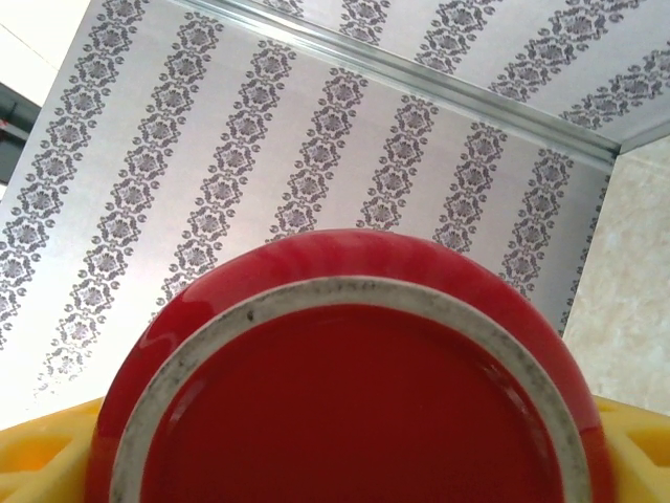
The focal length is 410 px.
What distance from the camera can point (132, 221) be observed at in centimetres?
68.5

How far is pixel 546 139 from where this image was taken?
28.85 inches

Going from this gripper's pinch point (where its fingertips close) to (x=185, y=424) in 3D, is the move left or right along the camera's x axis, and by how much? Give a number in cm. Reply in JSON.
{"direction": "left", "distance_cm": 2.4}

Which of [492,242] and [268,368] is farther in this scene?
[492,242]

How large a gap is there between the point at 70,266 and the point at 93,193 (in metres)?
0.127

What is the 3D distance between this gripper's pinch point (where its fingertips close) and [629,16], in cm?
60.1

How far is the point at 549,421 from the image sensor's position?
62 mm

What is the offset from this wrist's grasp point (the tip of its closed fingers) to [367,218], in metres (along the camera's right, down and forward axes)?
(0.056, -0.100, 0.620)

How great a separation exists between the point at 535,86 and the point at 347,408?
72.6cm

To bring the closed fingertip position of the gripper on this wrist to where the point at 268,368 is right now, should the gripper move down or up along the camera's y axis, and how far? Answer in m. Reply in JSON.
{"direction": "up", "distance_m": 0.018}

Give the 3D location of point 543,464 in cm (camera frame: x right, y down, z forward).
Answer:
(3.1, 3.1, 6.1)

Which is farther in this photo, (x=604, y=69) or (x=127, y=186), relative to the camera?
(x=127, y=186)

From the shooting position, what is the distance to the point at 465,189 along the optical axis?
727 millimetres

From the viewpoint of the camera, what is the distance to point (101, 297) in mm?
675

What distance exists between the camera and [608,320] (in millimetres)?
570

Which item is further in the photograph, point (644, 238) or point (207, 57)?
point (207, 57)

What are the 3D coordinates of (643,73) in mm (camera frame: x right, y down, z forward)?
(414, -244, 547)

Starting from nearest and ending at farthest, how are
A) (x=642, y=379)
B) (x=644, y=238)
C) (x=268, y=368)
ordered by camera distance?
(x=268, y=368)
(x=642, y=379)
(x=644, y=238)

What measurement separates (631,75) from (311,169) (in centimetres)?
48.2

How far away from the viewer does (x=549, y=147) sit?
739mm

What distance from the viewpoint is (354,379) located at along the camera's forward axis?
0.065 m

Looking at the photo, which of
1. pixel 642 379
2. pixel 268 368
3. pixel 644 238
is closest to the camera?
pixel 268 368

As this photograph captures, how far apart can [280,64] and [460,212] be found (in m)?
0.407

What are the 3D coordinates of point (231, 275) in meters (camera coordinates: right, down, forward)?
(-0.017, 0.003, 0.066)

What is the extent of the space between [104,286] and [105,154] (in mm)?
221

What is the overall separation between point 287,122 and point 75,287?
0.448 meters

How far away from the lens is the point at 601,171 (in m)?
0.742
